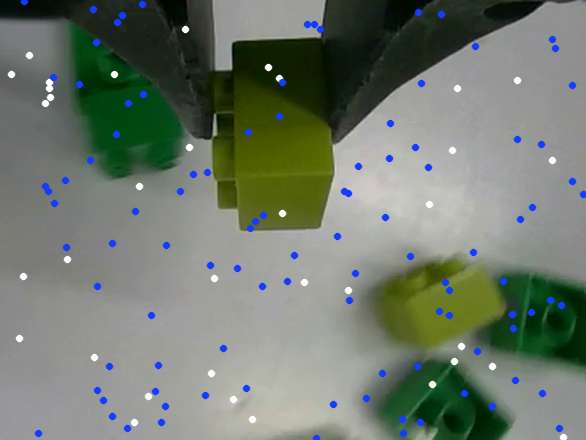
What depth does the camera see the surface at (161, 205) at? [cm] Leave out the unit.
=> 23.1
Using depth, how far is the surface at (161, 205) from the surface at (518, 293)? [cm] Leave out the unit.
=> 13.3
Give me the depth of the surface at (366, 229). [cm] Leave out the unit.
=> 24.8
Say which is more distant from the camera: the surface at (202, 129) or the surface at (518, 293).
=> surface at (518, 293)
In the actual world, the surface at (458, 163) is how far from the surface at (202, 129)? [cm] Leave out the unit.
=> 15.3
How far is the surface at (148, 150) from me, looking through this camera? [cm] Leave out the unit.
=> 21.0
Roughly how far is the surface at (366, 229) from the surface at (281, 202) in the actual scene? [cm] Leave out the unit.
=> 10.9
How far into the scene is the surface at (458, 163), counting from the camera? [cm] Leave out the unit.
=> 25.9
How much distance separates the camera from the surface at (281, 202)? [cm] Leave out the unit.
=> 14.3
